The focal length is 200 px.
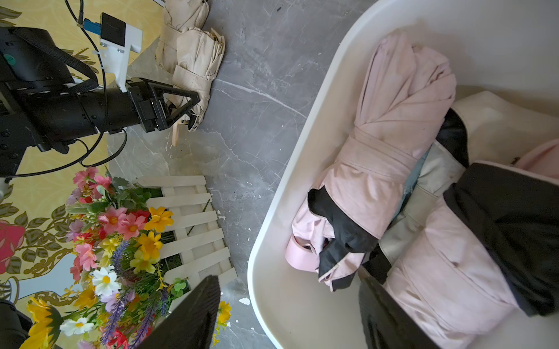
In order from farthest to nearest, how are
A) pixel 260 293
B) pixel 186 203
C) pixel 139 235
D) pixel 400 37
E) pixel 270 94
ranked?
1. pixel 186 203
2. pixel 270 94
3. pixel 139 235
4. pixel 260 293
5. pixel 400 37

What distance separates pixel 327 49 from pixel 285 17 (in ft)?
0.310

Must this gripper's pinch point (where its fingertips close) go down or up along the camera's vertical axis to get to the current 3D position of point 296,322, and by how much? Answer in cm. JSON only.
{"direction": "down", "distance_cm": 6.5}

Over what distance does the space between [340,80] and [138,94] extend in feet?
1.027

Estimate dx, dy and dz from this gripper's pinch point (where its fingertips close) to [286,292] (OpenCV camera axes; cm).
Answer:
(0.1, 4.9, 8.4)

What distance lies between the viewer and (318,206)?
154 millimetres

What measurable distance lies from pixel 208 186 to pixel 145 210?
0.427 feet

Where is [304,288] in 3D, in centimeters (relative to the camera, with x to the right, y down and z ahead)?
(1.9, 10.1, 18.9)

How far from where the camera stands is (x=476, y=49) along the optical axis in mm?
119

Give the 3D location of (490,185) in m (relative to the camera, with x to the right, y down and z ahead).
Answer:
(0.113, 0.005, 0.108)

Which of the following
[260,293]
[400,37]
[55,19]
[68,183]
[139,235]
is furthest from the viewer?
[68,183]

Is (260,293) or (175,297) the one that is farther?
(175,297)

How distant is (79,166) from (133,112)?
0.560 m

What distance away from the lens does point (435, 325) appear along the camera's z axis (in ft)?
0.380

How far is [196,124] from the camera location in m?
0.401

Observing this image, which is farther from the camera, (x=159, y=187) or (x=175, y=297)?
(x=159, y=187)

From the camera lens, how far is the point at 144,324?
231 millimetres

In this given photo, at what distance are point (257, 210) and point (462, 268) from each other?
276mm

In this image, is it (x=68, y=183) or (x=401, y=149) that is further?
(x=68, y=183)

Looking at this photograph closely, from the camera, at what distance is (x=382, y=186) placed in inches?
5.38

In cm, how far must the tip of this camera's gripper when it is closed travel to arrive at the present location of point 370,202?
7.9

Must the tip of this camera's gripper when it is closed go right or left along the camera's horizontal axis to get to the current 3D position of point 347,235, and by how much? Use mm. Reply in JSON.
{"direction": "right", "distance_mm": 44}

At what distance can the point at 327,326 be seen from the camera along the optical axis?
17.2cm

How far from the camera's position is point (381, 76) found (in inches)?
5.00

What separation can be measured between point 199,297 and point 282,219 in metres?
0.093

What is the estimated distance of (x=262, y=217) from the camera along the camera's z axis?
0.334m

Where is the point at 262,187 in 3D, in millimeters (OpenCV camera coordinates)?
(-39, 19, 336)
